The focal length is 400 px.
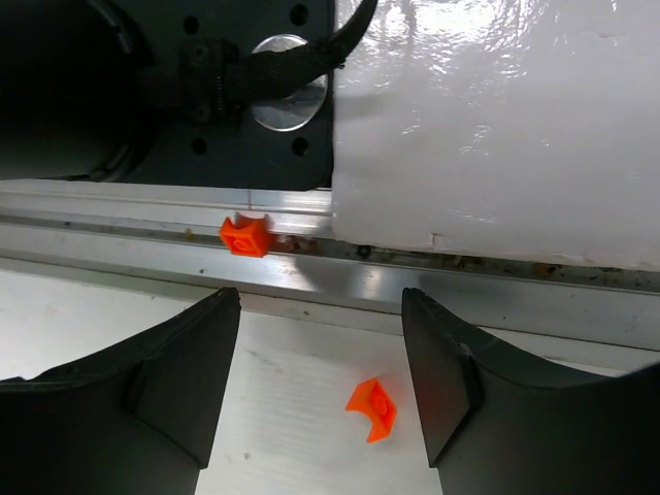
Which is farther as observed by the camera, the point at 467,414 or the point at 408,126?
the point at 408,126

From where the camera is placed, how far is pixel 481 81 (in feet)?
0.38

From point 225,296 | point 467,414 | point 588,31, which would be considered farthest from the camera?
point 225,296

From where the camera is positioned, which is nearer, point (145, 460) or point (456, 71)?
point (145, 460)

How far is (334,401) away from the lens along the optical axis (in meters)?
0.16

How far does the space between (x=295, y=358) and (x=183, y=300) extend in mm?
56

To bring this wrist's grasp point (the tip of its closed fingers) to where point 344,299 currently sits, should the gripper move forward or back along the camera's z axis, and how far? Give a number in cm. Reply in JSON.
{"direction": "forward", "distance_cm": 1.9}

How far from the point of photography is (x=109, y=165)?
147mm

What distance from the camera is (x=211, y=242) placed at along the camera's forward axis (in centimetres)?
18.9

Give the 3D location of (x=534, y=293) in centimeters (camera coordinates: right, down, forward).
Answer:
(7.2, 1.4, 14.3)

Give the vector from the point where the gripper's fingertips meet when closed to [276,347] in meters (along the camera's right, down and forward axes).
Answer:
(-0.017, 0.022, 0.014)

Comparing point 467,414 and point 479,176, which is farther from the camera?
point 479,176

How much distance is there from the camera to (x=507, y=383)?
62 mm

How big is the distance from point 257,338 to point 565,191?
0.402 ft

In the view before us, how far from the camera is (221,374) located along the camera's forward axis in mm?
128

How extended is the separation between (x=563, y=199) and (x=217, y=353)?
0.373ft

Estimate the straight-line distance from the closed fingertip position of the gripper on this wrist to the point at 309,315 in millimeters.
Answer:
14

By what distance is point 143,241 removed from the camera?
195 mm

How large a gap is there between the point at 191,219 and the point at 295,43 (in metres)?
0.09

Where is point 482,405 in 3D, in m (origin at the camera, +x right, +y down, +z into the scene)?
(0.026, 0.027, 0.070)

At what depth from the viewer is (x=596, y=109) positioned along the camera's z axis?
0.361 ft

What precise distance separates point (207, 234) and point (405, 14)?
12.4 cm

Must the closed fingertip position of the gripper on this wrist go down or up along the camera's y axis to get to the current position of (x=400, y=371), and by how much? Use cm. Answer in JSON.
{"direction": "down", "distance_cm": 2.8}

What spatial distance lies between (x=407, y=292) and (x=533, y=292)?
46 millimetres

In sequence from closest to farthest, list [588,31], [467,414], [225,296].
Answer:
[467,414]
[588,31]
[225,296]

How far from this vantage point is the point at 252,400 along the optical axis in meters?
0.17

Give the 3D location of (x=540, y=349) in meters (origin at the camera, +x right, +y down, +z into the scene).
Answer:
(0.071, 0.033, 0.136)
